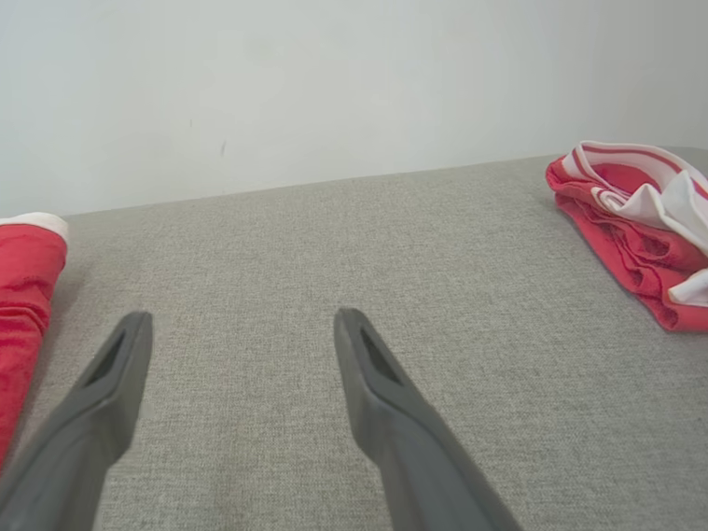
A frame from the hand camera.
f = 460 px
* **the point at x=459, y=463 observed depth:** 0.072 metres
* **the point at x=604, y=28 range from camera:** 0.565 metres
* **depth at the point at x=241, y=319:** 0.246 metres
